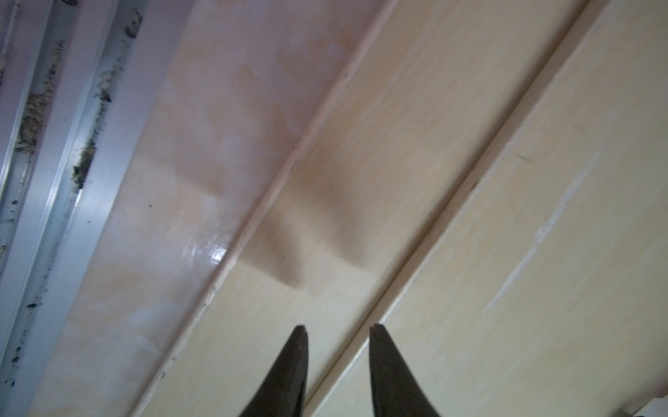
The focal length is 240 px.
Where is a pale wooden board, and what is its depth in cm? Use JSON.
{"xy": [428, 91], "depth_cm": 10.0}
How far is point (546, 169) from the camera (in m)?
0.11
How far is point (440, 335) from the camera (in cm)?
13.6
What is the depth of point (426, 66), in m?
0.10
